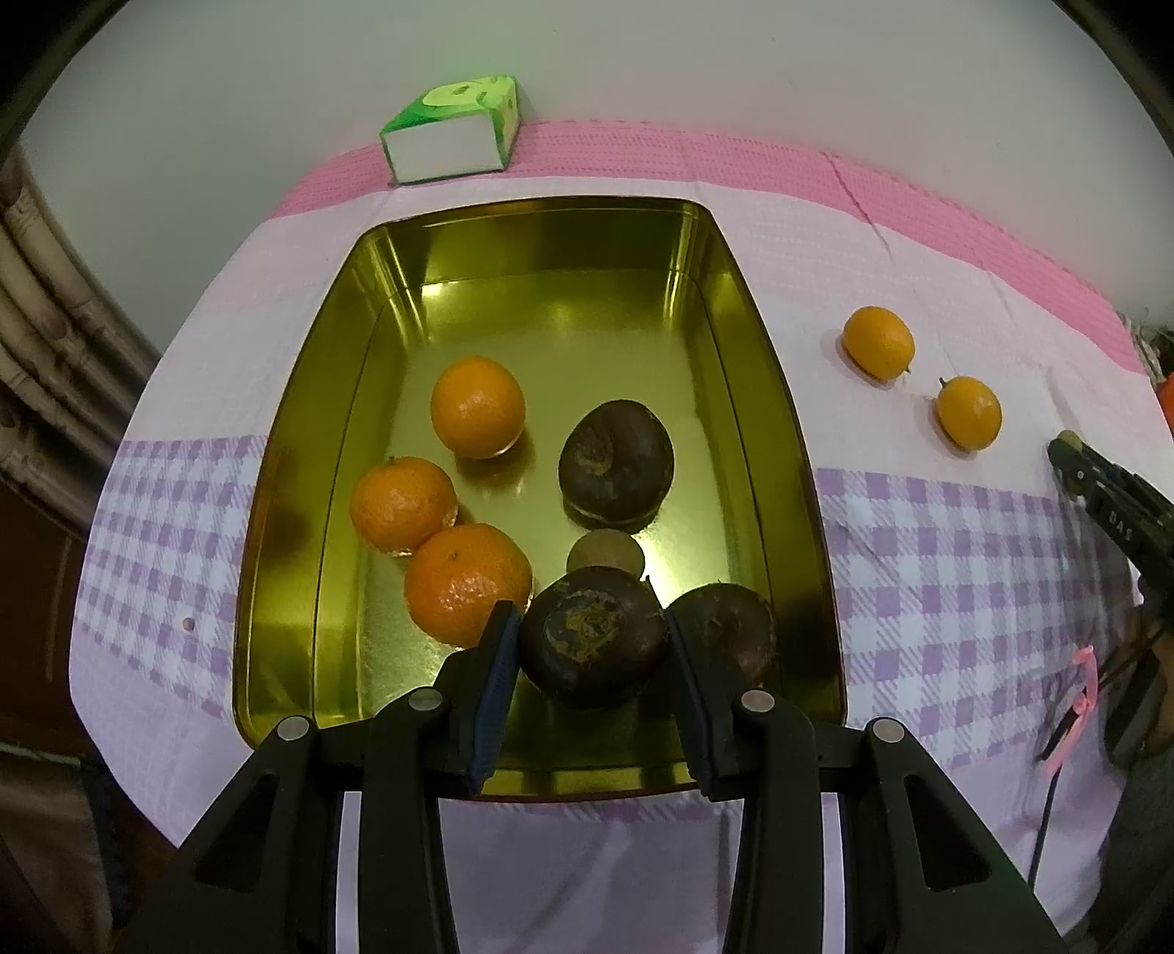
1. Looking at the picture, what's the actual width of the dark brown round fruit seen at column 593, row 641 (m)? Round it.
0.03 m
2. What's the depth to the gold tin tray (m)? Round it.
0.21 m
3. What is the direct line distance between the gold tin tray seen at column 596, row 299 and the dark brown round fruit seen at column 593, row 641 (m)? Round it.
0.17 m
